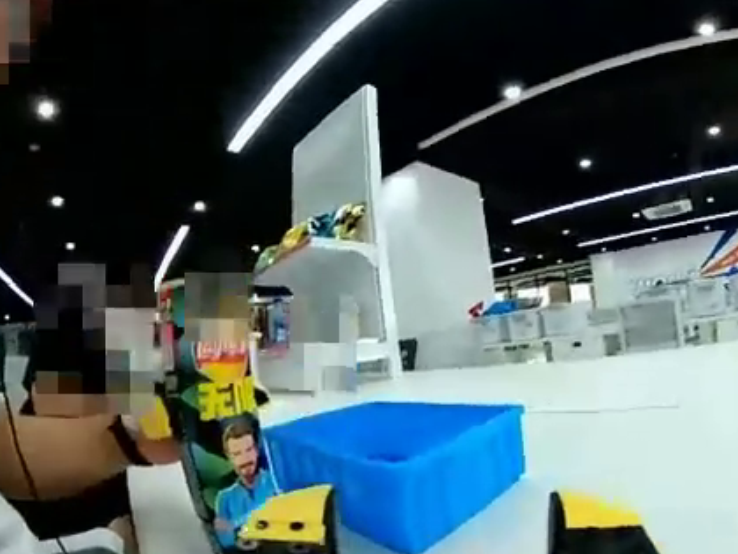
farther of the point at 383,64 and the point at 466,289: the point at 466,289
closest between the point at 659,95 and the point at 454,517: the point at 454,517
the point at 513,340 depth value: 2.65 m
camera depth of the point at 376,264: 1.45 m
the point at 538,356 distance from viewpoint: 2.50 m
